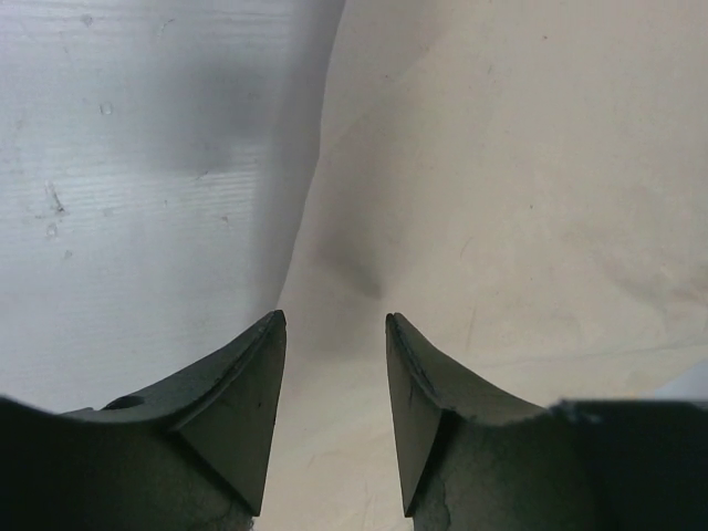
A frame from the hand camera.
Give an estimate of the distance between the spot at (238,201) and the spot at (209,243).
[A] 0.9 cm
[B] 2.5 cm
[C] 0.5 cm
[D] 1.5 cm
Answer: [B] 2.5 cm
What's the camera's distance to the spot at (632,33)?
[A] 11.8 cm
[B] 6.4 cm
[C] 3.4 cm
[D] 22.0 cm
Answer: [D] 22.0 cm
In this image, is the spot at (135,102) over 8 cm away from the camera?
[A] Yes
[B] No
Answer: [A] Yes
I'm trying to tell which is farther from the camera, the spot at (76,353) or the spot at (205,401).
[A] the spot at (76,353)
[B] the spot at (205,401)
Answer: [A] the spot at (76,353)
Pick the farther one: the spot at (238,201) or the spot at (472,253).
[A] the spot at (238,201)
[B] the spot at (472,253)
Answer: [B] the spot at (472,253)
